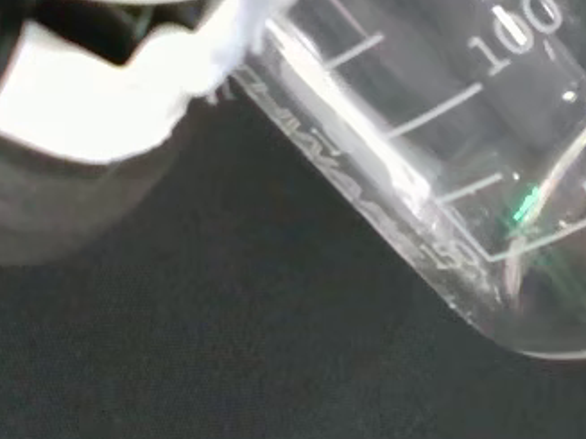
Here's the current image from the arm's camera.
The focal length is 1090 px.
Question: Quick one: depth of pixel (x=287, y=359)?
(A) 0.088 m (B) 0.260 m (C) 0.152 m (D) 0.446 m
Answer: (B) 0.260 m

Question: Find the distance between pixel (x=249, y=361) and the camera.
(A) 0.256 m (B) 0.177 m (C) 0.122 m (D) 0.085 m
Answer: (A) 0.256 m

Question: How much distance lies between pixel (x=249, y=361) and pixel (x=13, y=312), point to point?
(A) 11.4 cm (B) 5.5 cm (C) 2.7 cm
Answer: (B) 5.5 cm

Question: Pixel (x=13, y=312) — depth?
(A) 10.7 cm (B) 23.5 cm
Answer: (B) 23.5 cm

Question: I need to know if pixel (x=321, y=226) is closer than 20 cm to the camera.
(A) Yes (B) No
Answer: (B) No

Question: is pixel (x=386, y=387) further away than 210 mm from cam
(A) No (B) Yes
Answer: (B) Yes

